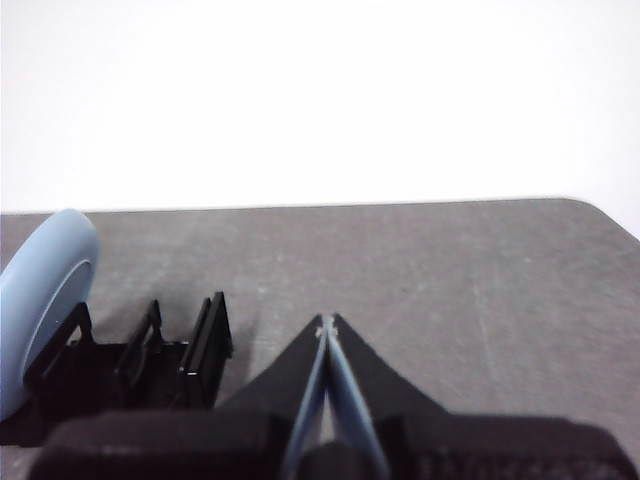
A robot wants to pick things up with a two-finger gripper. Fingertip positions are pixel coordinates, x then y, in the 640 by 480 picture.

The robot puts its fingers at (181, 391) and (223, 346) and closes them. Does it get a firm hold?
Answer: No

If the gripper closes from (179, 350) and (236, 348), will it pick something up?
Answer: Yes

